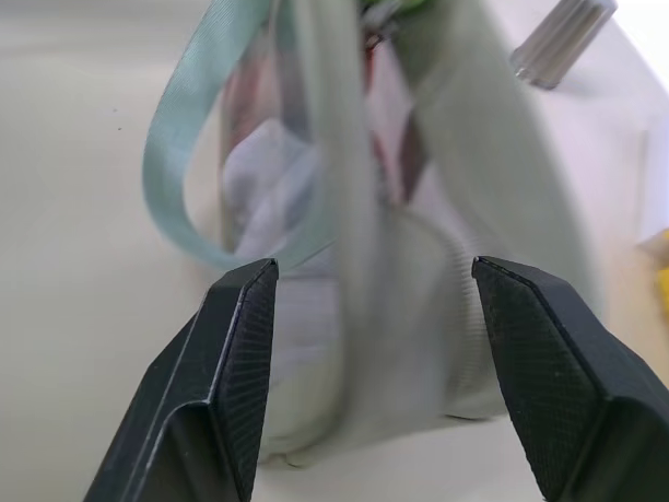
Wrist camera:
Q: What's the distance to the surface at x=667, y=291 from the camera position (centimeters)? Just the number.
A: 34.5
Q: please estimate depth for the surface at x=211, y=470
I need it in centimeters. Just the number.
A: 6.2
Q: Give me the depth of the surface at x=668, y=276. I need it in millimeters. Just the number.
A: 347
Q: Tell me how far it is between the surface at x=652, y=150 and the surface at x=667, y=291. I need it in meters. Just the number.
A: 0.175
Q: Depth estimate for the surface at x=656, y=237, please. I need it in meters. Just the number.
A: 0.360
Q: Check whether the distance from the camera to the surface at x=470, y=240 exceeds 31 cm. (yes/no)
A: No.
